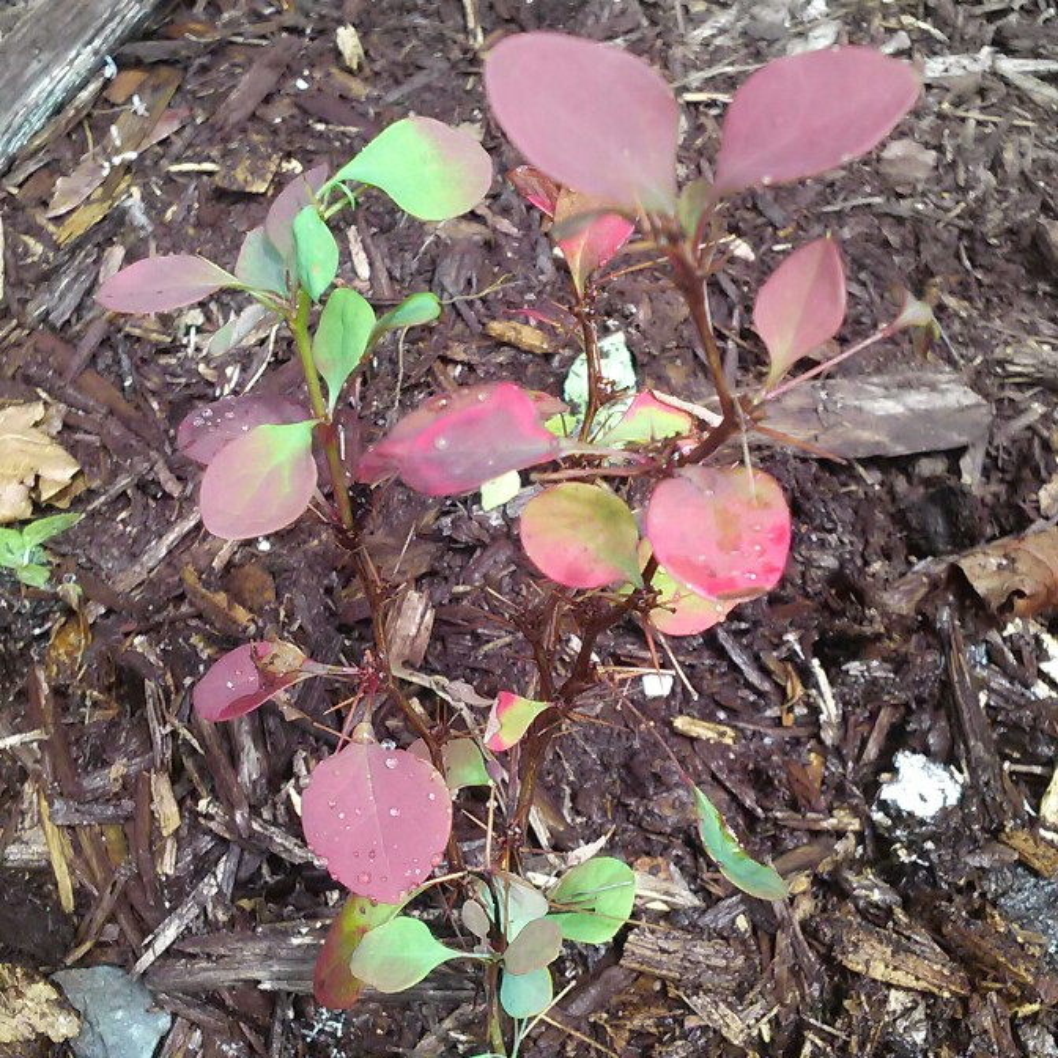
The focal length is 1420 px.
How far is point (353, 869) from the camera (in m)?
0.251
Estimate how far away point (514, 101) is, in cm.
17.1
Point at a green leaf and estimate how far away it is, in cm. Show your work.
Pixel: (422, 169)
Edge pixels: (344, 166), (492, 177)
Size in pixels = √((492 - 344)² + (177 - 166)²) = 148 px
True size ≈ 2.4 cm
Distance from the camera = focal length · true size / size in pixels = 1420 · 2.4 / 148 = 23.0 cm
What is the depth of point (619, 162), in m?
0.173
